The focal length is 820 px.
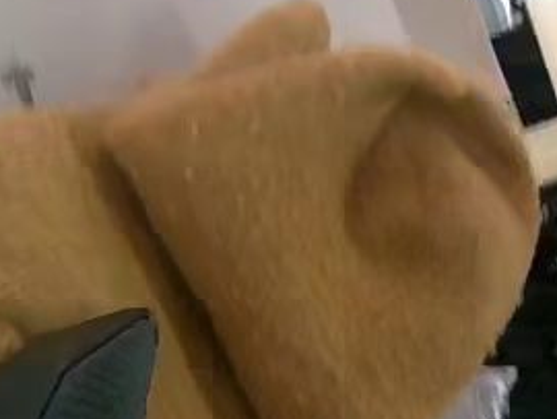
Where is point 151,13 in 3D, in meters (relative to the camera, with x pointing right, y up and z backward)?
(-0.026, 0.040, -0.173)

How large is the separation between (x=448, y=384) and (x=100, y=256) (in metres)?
0.063

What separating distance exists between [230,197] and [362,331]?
3.1cm

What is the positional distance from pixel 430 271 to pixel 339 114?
31 millimetres

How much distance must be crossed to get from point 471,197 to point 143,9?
0.077 m

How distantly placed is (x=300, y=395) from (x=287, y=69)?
0.166 feet

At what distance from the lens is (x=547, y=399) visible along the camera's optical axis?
207 millimetres

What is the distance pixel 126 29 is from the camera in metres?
0.160

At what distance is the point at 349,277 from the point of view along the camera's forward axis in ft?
0.428

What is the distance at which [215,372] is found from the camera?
13.0 centimetres

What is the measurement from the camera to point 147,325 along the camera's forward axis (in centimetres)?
10.0

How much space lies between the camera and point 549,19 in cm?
39.5

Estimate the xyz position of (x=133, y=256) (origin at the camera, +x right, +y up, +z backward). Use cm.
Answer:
(-2.1, -0.7, -11.9)

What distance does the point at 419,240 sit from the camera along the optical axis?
0.448 ft

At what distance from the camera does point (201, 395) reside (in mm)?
125

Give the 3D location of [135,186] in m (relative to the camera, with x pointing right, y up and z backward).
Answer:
(-0.021, 0.003, -0.121)

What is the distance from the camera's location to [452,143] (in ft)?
0.470
